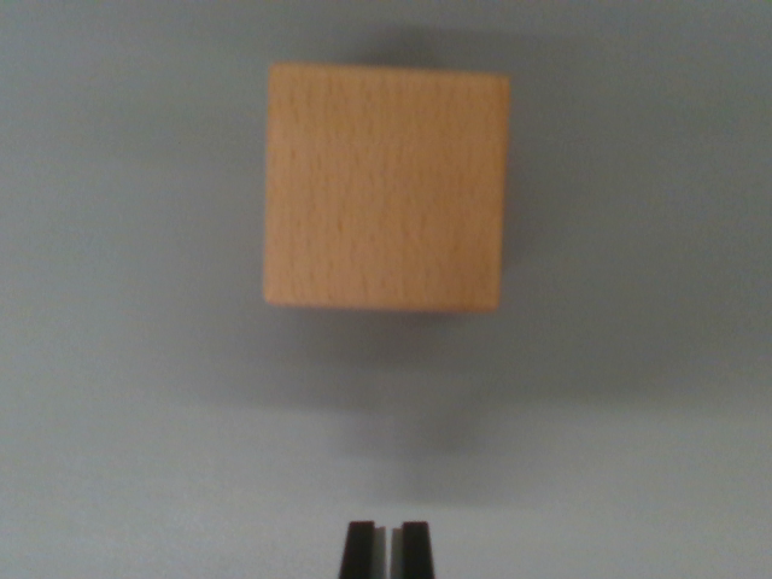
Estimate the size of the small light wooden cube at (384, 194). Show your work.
True span ≈ 4.3 cm
Opposite edges: (379, 308), (390, 68)
Span in the image = sqrt((390 - 379)^2 + (308 - 68)^2) = 240 px
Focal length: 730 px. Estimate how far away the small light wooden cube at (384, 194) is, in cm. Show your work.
Depth = focal length * true span / span in the image = 730 * 4.3 / 240 = 13.1 cm
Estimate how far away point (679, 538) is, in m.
0.186
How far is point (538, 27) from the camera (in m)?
0.175
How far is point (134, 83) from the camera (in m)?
0.170
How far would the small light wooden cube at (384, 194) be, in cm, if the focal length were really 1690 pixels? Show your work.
Depth = focal length * true span / span in the image = 1690 * 4.3 / 240 = 30.3 cm
